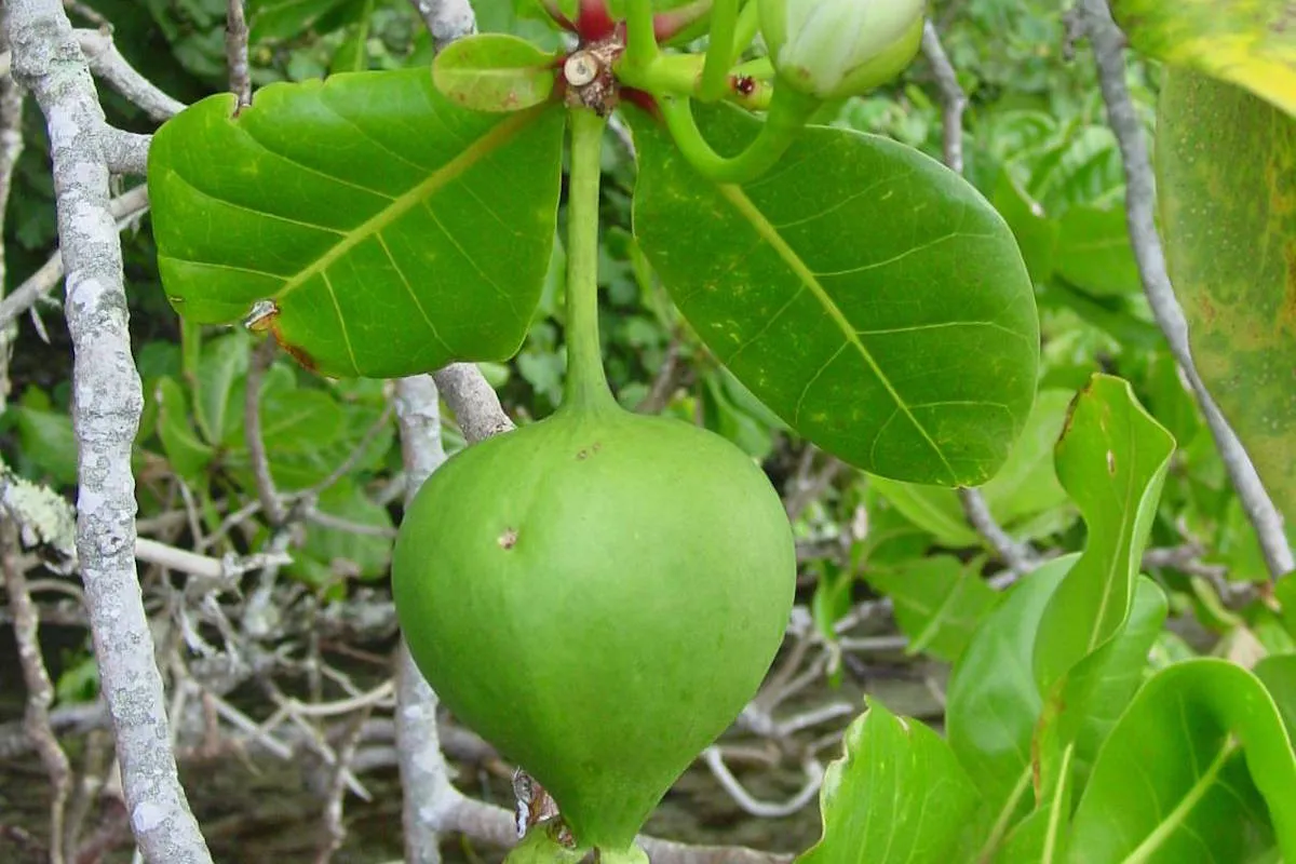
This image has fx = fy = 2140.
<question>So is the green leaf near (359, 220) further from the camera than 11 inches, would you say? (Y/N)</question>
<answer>Y</answer>
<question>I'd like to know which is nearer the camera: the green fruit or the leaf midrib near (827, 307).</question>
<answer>the green fruit</answer>
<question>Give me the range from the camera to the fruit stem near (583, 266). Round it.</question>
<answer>around 20 inches</answer>
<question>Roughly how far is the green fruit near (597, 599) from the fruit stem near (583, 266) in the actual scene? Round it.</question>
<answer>around 3 inches</answer>
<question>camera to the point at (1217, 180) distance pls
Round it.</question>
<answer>around 21 inches</answer>
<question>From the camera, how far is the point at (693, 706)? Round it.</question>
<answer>around 19 inches</answer>
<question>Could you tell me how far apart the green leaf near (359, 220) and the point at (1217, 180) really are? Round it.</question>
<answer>around 8 inches</answer>
